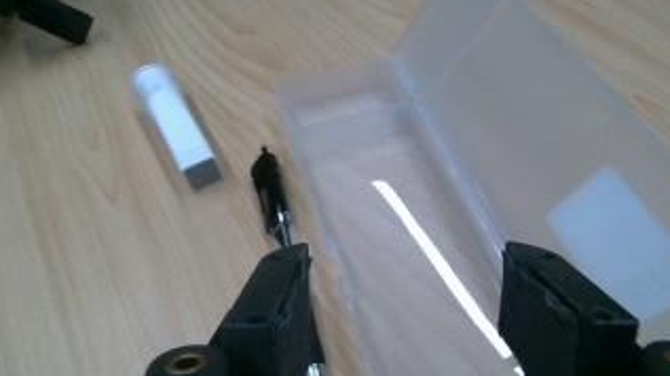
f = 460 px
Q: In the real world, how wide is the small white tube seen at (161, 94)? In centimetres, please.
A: Maybe 1.8 centimetres.
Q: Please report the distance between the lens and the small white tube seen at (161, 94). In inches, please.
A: Roughly 10.4 inches.
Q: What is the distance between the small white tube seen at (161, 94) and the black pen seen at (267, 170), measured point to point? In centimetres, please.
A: Close to 8.2 centimetres.
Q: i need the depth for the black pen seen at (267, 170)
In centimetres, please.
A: 24.7 centimetres.
